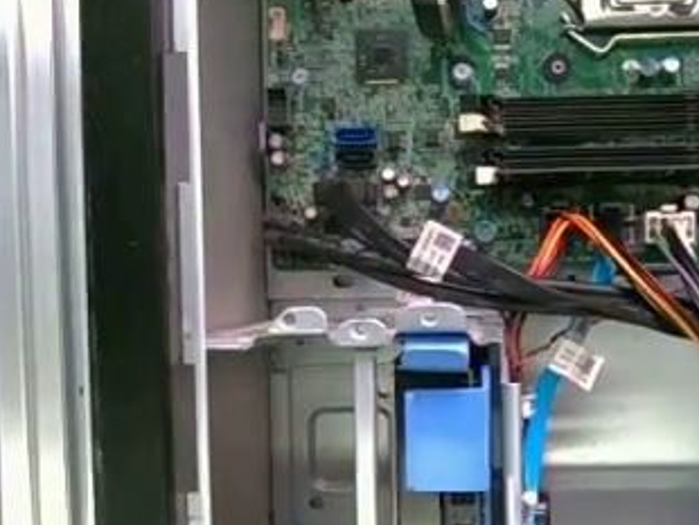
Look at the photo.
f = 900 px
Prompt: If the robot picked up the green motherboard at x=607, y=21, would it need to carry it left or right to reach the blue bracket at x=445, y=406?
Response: left

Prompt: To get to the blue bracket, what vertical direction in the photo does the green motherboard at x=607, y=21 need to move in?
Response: down

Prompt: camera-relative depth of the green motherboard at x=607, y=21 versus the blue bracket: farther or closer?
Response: farther

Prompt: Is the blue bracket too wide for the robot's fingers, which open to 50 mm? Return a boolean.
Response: False

